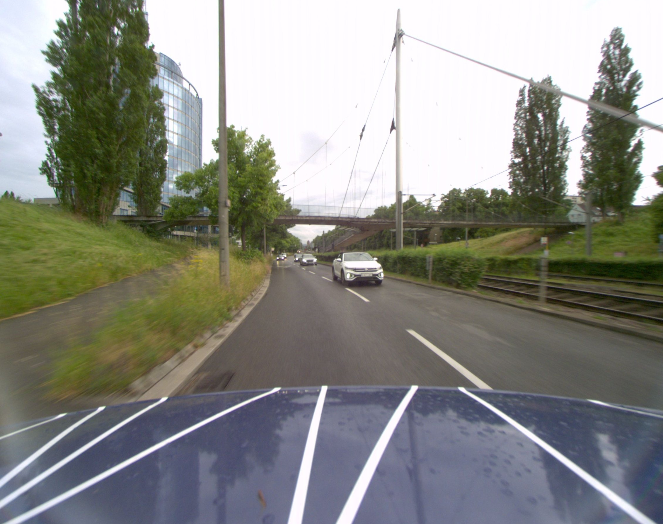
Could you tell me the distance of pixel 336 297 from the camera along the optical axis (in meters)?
9.55

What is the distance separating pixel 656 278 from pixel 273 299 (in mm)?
18136

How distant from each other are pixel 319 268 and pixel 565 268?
18663 mm

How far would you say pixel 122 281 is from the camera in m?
10.0

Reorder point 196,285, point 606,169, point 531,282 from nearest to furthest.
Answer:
1. point 196,285
2. point 531,282
3. point 606,169

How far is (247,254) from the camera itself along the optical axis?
65.3 ft

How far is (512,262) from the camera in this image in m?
14.6

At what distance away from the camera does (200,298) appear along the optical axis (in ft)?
18.8

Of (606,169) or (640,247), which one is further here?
(606,169)

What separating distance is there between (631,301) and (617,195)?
140ft

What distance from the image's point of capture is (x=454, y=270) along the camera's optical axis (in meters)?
10.8

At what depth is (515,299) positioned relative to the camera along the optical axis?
10125mm

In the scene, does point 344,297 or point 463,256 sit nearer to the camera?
point 344,297

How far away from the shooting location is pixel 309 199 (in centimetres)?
3470

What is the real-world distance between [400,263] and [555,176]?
160 feet

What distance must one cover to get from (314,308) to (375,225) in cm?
3039

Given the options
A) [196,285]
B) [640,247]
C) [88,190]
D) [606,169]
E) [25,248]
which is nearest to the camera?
[196,285]

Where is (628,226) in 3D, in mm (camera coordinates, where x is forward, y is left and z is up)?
(35440, -38452, 4631)

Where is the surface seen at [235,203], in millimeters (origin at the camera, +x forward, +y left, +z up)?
(17481, 6404, 3877)

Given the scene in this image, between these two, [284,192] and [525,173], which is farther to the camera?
[525,173]

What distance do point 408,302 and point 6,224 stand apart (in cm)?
1499

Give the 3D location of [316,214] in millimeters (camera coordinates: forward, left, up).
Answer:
(29596, 1728, 5266)

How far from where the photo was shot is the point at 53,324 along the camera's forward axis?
5192 mm
